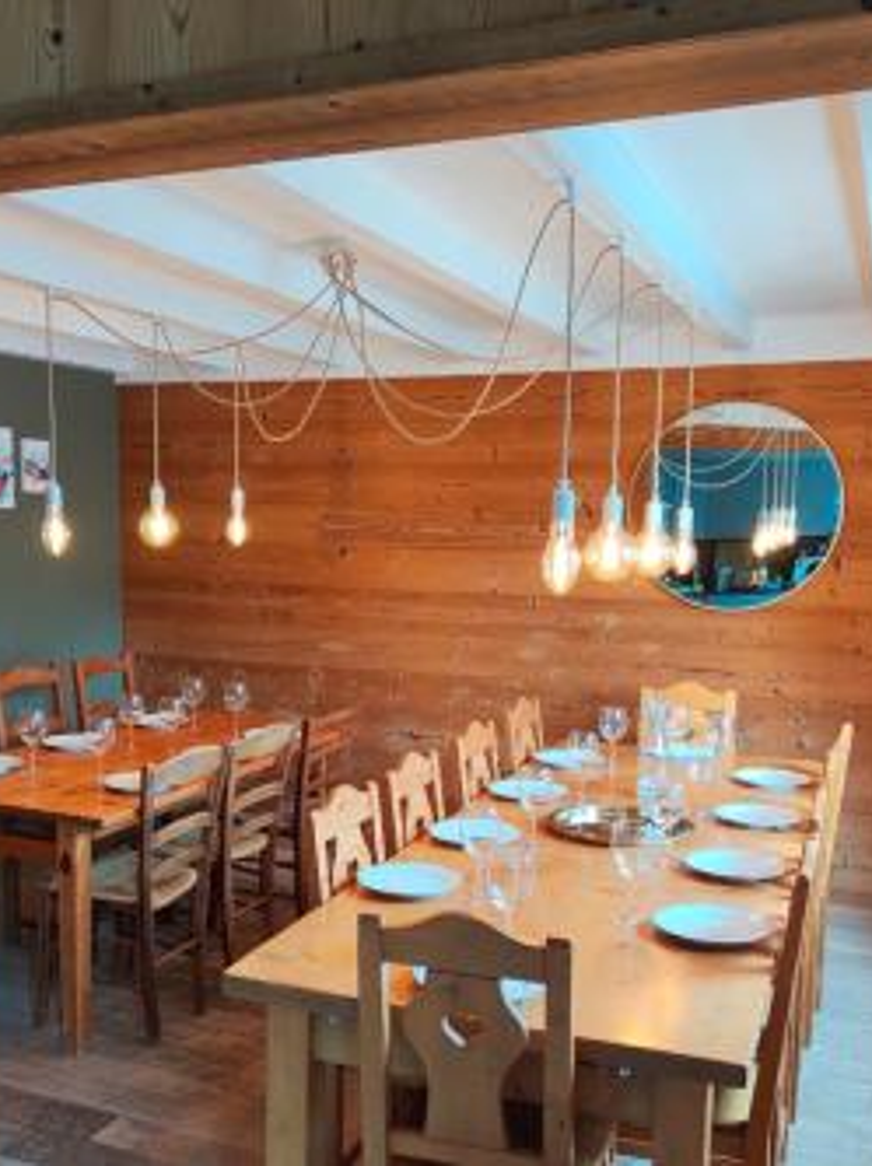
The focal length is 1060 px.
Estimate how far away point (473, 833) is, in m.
3.000
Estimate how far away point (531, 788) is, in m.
3.492
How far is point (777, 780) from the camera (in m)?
3.688
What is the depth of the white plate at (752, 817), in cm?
321.6
